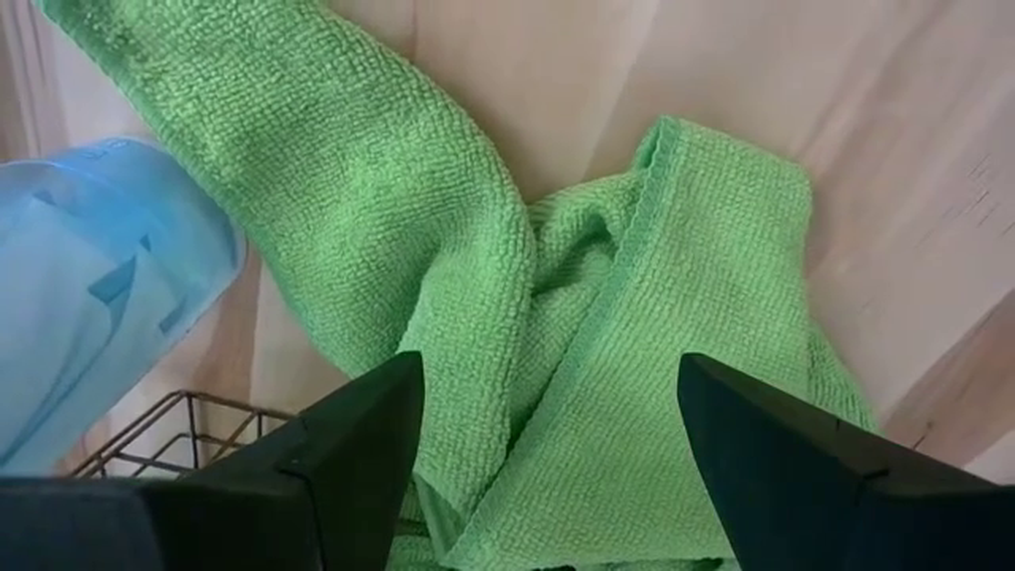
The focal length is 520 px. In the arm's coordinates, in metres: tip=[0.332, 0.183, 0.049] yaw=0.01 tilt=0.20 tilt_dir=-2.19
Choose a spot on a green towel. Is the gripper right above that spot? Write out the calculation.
Green towel: pixel (555, 295)
Going straight down, the gripper lands at: (562, 314)
Offset right in the image ≈ -0.002 m
Offset up in the image ≈ 0.003 m
Image right, in the arm's axes = (cos(yaw), sin(yaw)) = (cos(0.01), sin(0.01)) = (1.000, 0.010)
Image up, in the arm's axes = (-sin(yaw), cos(yaw)) = (-0.010, 1.000)
Move = offset right × image right + offset up × image up = -0.002 × (1.000, 0.010) + 0.003 × (-0.010, 1.000) = (-0.002, 0.003) m
Goal = tip + move = (0.332, 0.183) + (-0.002, 0.003) = (0.330, 0.186) m
Length of the move = √((-0.002)² + 0.003²) = 0.004 m
Lined up (within 0.02 m)? 0.004 < 0.02, so yes
